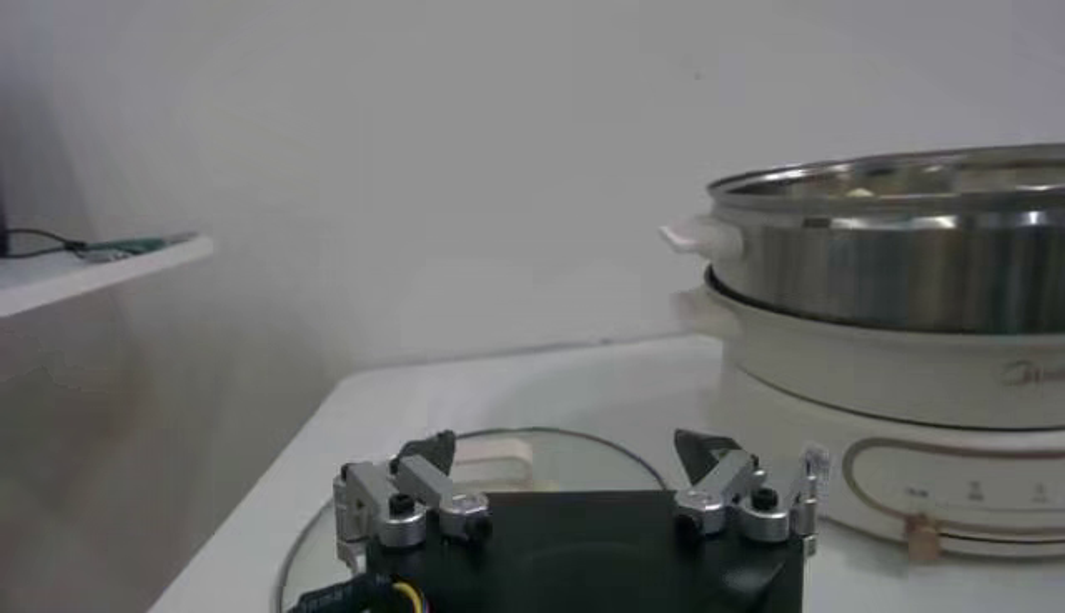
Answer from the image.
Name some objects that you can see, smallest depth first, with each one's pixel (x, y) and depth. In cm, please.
1. stainless steel steamer pot: [972, 240], 26.3 cm
2. white electric cooker: [901, 317], 28.8 cm
3. white shelf: [25, 285], 39.3 cm

